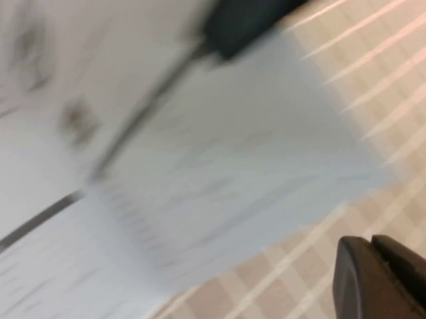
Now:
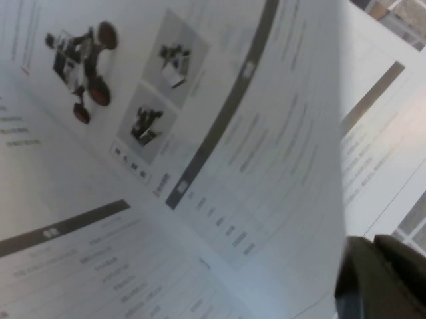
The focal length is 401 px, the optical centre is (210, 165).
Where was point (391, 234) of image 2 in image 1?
[253, 225]
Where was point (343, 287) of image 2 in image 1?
on the gripper
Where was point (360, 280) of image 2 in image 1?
on the gripper
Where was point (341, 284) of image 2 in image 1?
on the gripper
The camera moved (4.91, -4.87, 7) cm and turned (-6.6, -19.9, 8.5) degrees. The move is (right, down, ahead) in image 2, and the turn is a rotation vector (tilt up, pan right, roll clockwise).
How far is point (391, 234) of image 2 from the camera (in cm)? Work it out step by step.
In image 1: (253, 225)
Lens distortion: small
With the camera's turn undone = (253, 225) rotated by (6.6, 19.9, -8.5) degrees = (410, 163)
Disparity in y = 163 - 234 = -71 px
Pixels from centre = 163 - 165 = -2 px
Depth = (focal length * move down - pixels from centre * move ahead) / disparity = (401 * (-4.87) - (-2) * 7) / (-71) = (-1952.87 - (-14)) / (-71) = -1938.87 / (-71) = 27.3 cm
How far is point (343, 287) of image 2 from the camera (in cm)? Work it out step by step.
In image 1: it moves with the camera, so can't triangulate
Depth: about 10.7 cm
